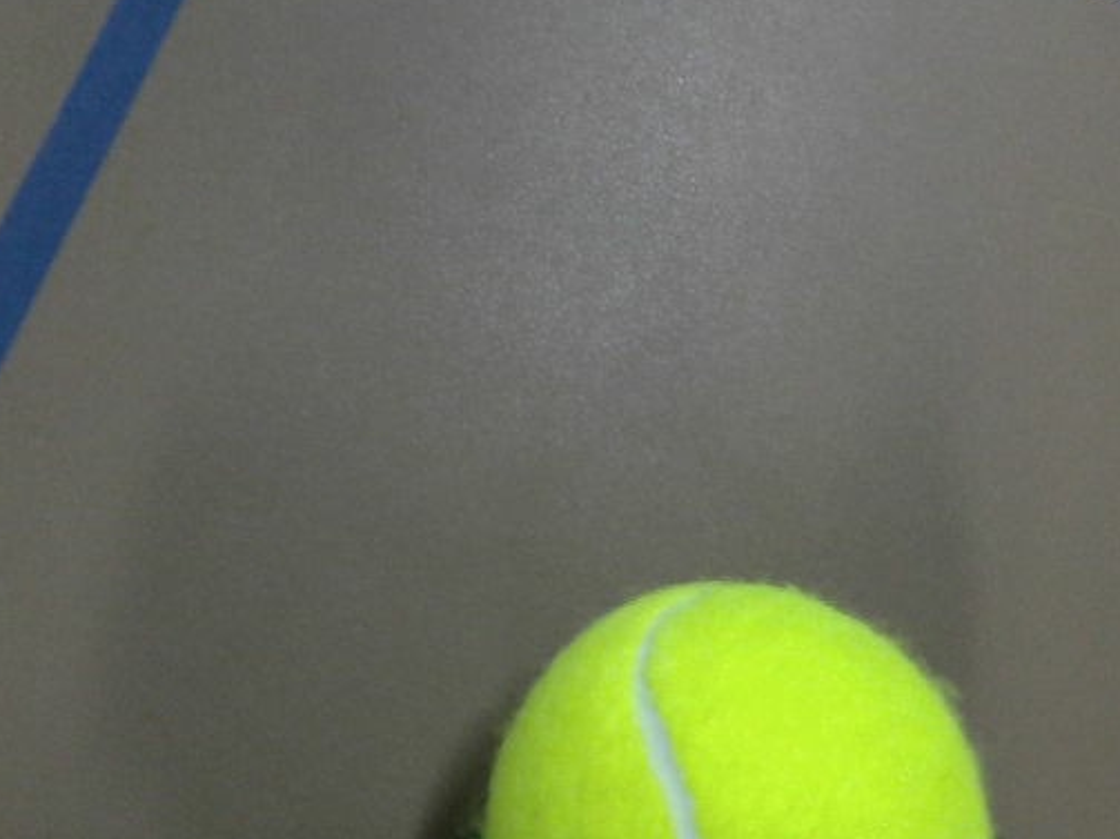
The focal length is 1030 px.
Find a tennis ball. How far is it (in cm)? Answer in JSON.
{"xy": [722, 719], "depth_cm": 12.1}
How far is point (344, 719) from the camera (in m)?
0.163
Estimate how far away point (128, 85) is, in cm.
17.9
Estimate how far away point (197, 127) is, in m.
0.180
